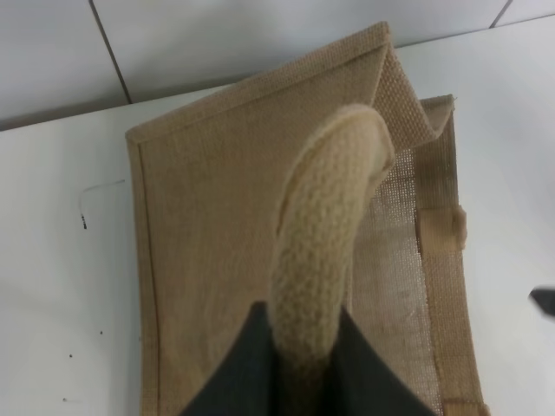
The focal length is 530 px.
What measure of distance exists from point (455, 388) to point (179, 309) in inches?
9.78

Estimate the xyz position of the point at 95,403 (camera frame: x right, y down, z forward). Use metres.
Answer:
(-0.167, 0.183, 0.489)

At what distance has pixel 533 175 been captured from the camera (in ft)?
1.66

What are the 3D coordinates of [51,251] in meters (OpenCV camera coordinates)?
(-0.221, 0.046, 0.521)

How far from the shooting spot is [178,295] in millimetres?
462

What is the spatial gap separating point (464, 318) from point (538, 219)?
12.3 centimetres

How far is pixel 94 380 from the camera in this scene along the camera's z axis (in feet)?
1.62

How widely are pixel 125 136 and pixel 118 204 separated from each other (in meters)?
0.07

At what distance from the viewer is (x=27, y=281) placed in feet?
1.69

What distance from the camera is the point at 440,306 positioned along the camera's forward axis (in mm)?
464

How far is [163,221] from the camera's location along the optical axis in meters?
0.47

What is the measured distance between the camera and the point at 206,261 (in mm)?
438

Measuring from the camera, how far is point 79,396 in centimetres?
49.0

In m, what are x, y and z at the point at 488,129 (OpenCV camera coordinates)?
(0.202, -0.072, 0.509)

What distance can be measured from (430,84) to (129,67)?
0.29m

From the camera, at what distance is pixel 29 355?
499 mm

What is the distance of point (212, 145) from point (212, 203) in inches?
1.87

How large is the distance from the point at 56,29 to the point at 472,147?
0.38 metres
